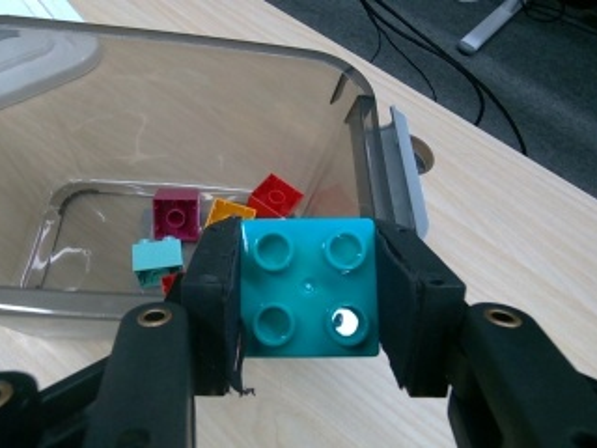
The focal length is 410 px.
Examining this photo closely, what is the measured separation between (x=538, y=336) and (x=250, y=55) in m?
0.213

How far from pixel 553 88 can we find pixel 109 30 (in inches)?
69.81

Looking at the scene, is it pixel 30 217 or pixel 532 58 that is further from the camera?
pixel 532 58

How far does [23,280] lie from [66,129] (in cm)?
11.0

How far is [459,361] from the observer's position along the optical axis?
73 millimetres

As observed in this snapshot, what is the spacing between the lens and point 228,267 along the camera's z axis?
7.6 cm

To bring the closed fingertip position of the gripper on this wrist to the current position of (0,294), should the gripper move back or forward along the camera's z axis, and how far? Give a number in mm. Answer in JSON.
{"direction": "forward", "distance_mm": 29}

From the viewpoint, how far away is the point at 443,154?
404mm

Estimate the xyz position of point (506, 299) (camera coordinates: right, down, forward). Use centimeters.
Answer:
(16.6, 6.1, 33.7)

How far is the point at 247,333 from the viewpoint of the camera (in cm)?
9.1

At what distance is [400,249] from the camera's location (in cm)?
8.6

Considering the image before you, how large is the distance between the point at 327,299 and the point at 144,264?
191mm

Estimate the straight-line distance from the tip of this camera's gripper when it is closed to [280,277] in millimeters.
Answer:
21

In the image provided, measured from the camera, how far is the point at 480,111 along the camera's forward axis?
144.4 centimetres

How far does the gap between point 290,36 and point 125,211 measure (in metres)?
0.275

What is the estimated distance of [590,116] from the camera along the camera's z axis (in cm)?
154.0

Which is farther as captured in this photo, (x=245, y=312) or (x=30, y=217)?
(x=30, y=217)

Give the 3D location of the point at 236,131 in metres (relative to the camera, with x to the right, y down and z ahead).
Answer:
(-0.045, -0.065, 0.285)

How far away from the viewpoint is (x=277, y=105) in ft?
0.867

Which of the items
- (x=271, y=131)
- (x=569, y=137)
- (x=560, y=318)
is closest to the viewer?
(x=271, y=131)

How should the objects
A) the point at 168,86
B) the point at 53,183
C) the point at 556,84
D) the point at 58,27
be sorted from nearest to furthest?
1. the point at 58,27
2. the point at 168,86
3. the point at 53,183
4. the point at 556,84

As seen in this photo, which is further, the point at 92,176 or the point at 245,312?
the point at 92,176

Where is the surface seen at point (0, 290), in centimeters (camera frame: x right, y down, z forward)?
(-11.1, 2.5, 14.2)

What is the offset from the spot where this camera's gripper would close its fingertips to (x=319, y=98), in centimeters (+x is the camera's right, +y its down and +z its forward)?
(1.2, -8.5, 14.1)

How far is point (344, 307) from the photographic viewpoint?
0.303 ft

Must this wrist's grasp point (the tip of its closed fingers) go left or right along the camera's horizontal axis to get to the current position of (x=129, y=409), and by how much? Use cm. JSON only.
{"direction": "left", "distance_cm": 2.2}

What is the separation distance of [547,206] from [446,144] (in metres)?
0.108
